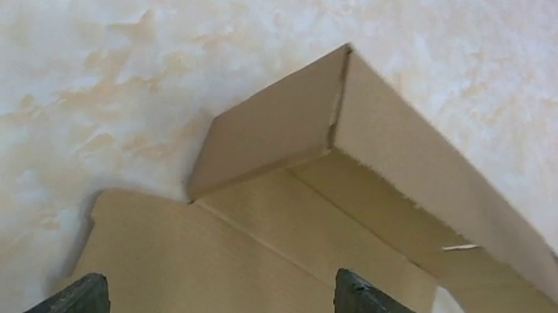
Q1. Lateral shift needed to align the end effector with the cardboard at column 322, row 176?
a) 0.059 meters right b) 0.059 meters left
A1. a

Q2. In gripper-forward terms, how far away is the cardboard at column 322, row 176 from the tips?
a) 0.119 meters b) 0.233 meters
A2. a

